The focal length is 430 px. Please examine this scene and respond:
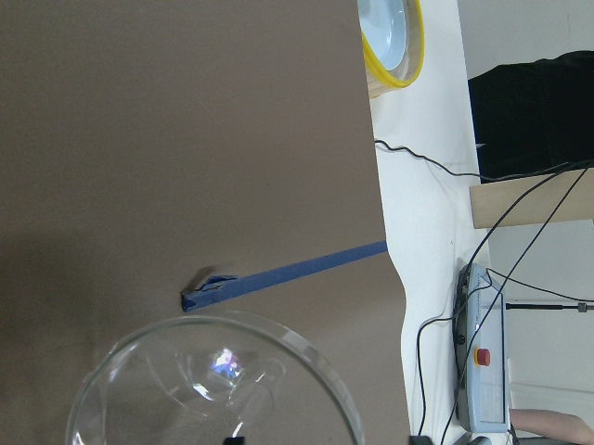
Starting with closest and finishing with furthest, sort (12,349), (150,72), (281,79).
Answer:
(12,349)
(150,72)
(281,79)

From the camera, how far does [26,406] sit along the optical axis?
15.8cm

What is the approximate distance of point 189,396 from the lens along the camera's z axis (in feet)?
0.69

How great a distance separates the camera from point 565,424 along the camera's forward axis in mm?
1179

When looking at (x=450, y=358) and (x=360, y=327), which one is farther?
(x=450, y=358)

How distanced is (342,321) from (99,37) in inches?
9.29

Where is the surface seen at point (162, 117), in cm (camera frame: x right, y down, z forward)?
(-6.7, -5.4, 21.7)

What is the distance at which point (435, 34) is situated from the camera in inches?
33.25

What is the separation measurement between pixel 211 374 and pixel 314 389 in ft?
0.19

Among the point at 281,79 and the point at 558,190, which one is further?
the point at 558,190

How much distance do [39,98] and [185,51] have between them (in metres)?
0.09

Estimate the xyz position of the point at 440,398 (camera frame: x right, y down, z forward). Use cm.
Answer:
(22.9, 27.8, 69.2)

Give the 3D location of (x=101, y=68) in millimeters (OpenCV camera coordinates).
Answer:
(-88, -71, 194)

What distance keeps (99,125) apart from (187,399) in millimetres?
135

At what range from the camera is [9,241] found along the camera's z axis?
15.9cm

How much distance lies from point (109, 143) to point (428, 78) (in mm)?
717

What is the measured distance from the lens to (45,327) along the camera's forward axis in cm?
16.6

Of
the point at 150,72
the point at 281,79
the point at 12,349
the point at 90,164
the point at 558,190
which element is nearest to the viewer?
the point at 12,349

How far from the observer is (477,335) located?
763 millimetres

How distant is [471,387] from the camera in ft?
2.36

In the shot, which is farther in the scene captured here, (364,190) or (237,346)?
(364,190)

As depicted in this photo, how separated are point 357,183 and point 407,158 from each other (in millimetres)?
358

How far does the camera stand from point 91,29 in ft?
0.63
